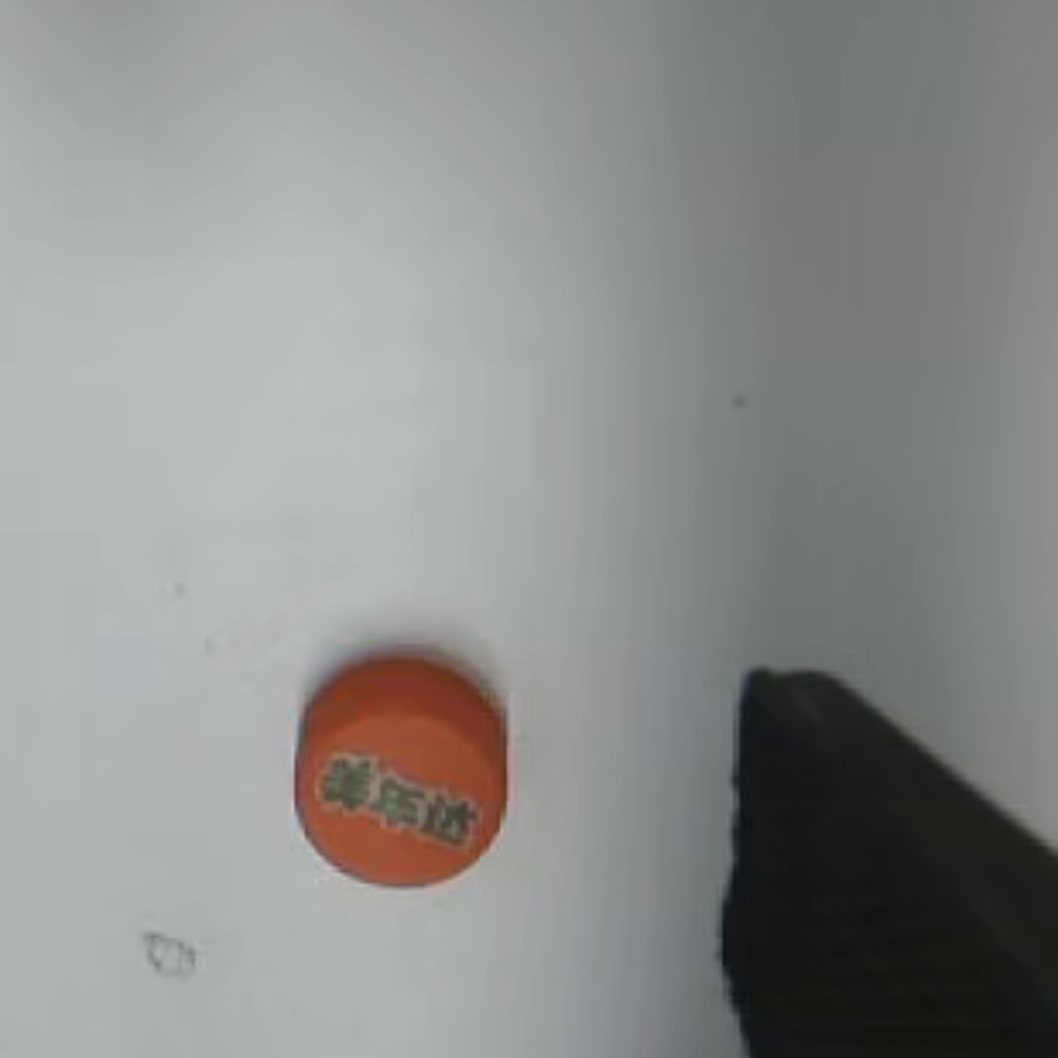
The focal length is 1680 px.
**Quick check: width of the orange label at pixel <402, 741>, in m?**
I'd say 0.027m.

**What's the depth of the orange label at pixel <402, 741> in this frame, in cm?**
Maybe 22.2cm.

